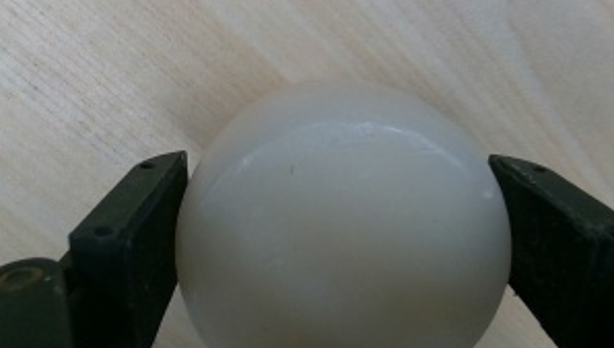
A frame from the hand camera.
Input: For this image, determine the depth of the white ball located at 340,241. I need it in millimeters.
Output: 73 millimeters from the camera.
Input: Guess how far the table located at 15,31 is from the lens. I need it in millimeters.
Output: I'd estimate 112 millimeters.
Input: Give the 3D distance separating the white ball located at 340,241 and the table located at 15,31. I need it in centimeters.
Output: Somewhere around 10.3 centimeters.
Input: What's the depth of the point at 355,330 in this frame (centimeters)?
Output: Estimated at 7.7 centimeters.
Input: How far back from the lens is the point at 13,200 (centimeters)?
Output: 12.6 centimeters or so.
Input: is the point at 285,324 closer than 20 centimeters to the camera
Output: yes
